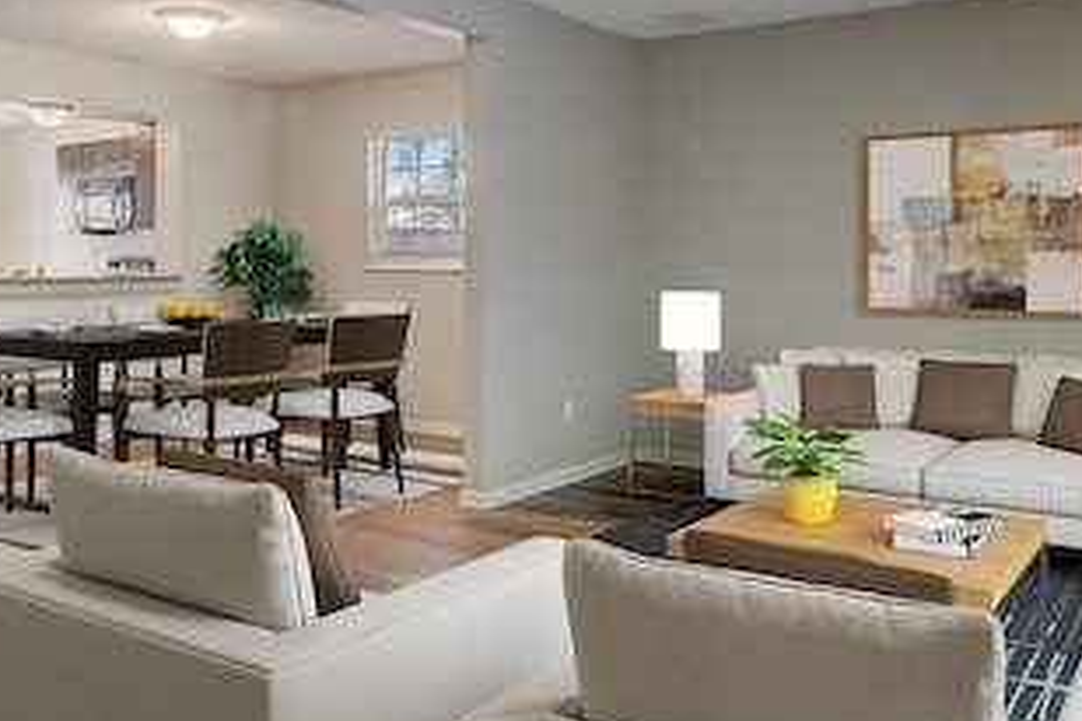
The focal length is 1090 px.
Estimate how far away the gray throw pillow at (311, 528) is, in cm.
193.9
